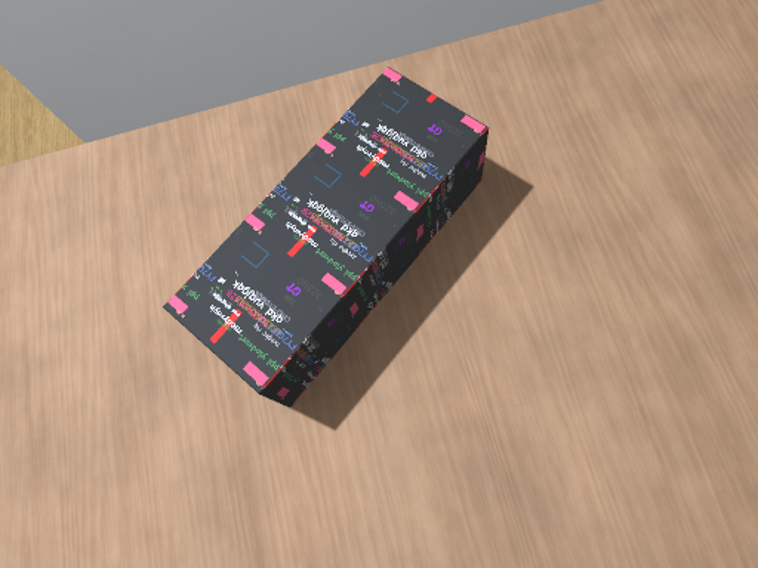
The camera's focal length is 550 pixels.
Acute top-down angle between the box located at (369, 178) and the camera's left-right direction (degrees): 50
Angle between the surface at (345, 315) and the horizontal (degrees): 90
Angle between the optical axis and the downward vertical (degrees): 20
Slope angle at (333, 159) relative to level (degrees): 0
